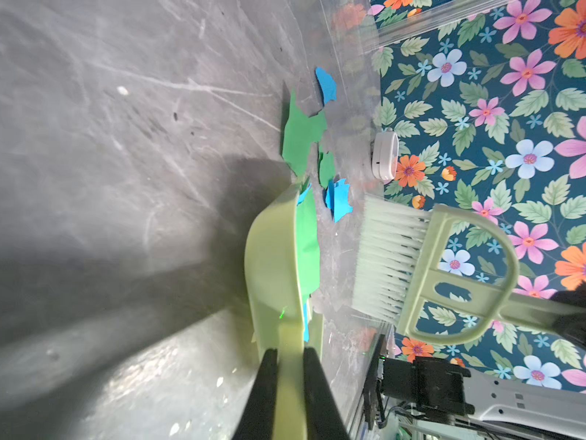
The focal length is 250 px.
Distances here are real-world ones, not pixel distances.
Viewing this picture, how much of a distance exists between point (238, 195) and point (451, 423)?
0.497m

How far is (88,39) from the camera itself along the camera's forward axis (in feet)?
0.269

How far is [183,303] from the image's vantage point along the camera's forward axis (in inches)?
4.34

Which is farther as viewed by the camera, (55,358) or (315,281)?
(315,281)

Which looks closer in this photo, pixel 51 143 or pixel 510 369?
pixel 51 143

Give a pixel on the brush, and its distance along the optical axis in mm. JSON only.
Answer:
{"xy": [393, 259], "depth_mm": 161}

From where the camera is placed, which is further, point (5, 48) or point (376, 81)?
point (376, 81)

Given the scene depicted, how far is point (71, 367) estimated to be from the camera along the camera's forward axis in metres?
0.075

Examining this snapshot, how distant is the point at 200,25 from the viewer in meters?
0.125

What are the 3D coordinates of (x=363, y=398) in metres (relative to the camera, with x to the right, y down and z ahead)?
(0.116, 0.274, 0.398)

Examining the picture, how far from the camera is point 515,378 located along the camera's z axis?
0.634 m

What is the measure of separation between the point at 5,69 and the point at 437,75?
0.847 metres

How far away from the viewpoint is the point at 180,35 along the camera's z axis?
0.114 meters

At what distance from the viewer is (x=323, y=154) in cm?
26.5

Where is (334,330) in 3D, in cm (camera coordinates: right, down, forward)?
(5.0, 12.3, 29.1)

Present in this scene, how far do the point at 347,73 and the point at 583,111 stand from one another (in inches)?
23.54

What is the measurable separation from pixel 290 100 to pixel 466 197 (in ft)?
2.169

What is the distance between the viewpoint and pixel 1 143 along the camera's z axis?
6.4cm
